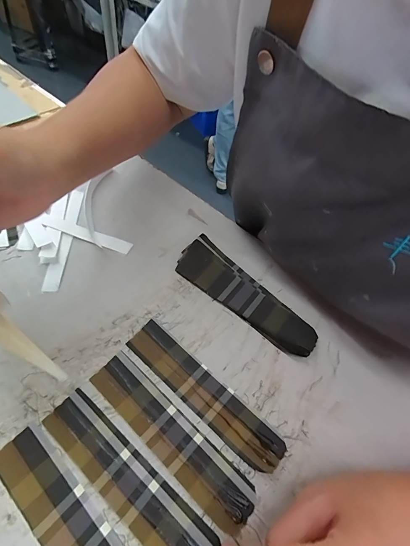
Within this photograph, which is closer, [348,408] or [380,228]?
[380,228]

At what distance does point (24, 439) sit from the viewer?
20.7 cm

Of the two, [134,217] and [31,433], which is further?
[134,217]

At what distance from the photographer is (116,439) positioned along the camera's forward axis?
8.31 inches

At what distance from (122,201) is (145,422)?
0.794ft

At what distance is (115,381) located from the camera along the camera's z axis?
0.23 m

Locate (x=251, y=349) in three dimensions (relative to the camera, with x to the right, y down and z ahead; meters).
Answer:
(0.040, 0.065, 0.257)

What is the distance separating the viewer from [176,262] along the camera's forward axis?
305 millimetres

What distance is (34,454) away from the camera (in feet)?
0.66

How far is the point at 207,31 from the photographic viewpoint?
0.23 metres

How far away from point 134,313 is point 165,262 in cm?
6.3

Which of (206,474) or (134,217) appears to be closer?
(206,474)

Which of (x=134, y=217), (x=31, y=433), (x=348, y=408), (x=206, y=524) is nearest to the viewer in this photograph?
(x=206, y=524)

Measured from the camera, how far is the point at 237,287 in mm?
286

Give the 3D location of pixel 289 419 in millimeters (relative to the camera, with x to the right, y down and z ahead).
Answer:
(63, 110, 226)

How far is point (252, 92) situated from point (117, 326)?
0.724 ft

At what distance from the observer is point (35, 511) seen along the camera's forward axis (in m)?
0.18

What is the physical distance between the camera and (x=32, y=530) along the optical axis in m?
0.18

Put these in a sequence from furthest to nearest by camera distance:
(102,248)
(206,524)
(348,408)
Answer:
(102,248)
(348,408)
(206,524)

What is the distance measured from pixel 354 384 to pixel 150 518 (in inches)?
6.96

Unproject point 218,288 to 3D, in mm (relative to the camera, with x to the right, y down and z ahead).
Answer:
(12, 15, 283)

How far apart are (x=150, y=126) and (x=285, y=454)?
0.31 m

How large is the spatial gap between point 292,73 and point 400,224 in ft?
0.38
